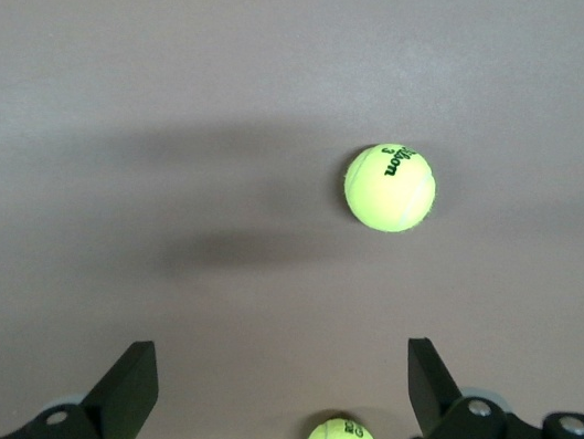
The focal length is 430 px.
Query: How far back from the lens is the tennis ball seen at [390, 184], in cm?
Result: 30.9 centimetres
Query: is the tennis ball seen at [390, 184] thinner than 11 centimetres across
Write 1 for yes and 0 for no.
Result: 1
